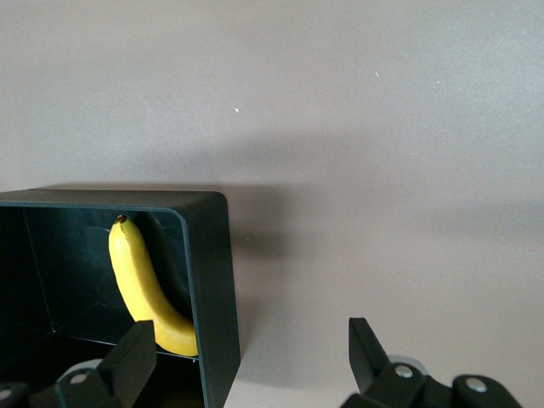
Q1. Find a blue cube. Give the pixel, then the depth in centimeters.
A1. no blue cube visible

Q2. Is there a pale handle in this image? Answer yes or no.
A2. no

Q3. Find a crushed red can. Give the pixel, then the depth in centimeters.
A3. crushed red can not visible

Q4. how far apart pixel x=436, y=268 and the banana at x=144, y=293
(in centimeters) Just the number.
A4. 31

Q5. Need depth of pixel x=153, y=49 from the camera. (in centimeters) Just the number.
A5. 33

